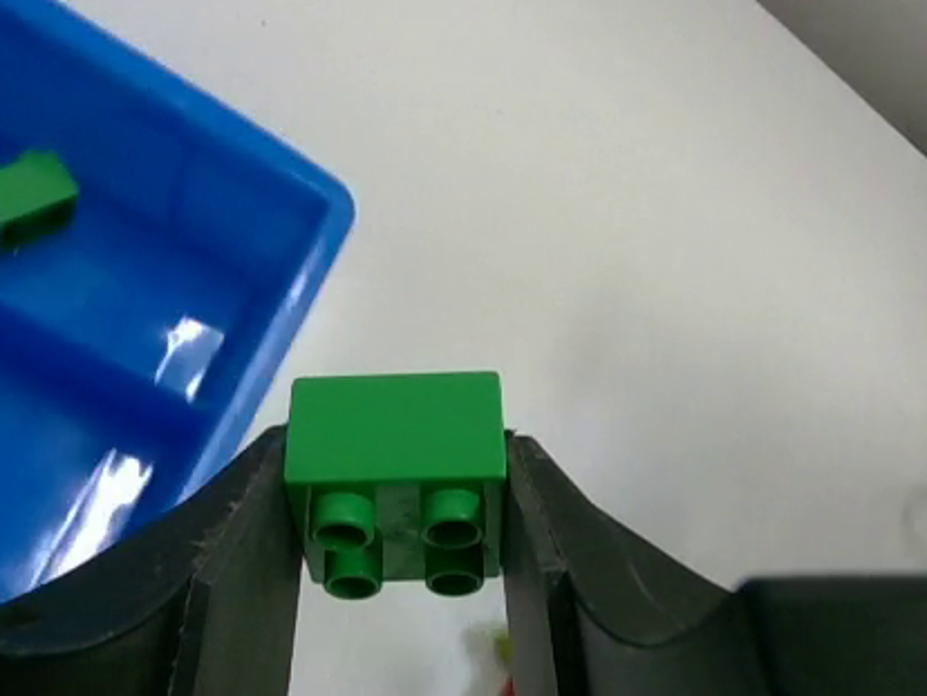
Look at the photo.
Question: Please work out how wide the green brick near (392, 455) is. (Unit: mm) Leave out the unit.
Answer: 30

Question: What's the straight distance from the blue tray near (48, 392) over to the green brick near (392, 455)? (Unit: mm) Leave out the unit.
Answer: 242

